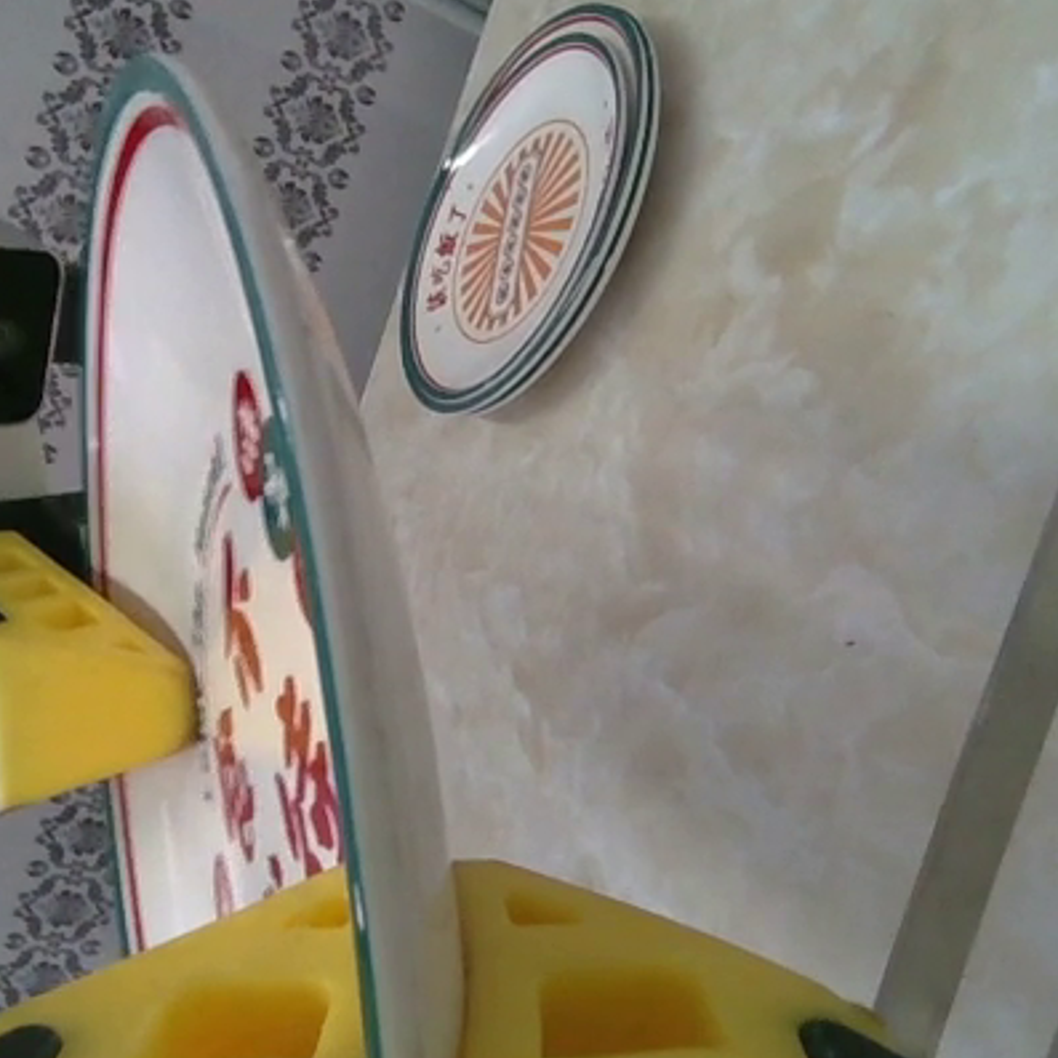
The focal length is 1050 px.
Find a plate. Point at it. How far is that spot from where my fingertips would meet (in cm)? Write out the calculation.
Where the fingertips would meet: at (409, 913), depth ≈ 9.3 cm
Plate: at (523, 227), depth ≈ 50.6 cm
Forward = object depth - fingertip depth = 50.6 - 9.3 = 41.3 cm
Right of the fingertips ≈ 5.8 cm
Down from the fingertips ≈ -17.5 cm
Distance = √(forward² + right² + down²) = √(41.3² + 5.8² + (-17.5)²) = 45.2 cm
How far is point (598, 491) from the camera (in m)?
0.430
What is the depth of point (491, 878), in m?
0.086
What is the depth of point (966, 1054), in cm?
24.2
